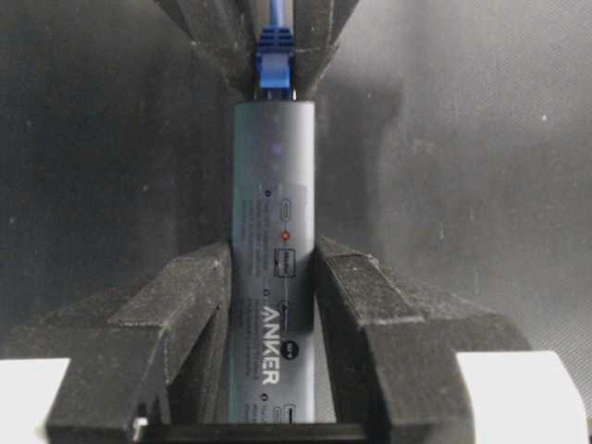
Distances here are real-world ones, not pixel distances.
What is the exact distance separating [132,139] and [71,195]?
0.02m

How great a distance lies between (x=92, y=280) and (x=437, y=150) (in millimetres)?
96

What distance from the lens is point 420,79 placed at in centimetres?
16.2

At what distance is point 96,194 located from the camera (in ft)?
0.50

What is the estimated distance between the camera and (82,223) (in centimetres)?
15.1

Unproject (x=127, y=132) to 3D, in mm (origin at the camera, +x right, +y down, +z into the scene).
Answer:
(-42, -23, 155)

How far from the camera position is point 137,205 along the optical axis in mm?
152

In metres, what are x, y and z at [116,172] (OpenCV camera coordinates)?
(-0.044, -0.012, 0.153)

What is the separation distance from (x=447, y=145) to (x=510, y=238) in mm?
30

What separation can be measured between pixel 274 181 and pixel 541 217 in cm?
7.4

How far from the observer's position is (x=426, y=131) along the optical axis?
160mm

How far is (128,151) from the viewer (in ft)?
0.51

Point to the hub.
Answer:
[272, 259]

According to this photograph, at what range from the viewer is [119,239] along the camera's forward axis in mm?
150

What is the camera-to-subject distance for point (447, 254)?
154 millimetres
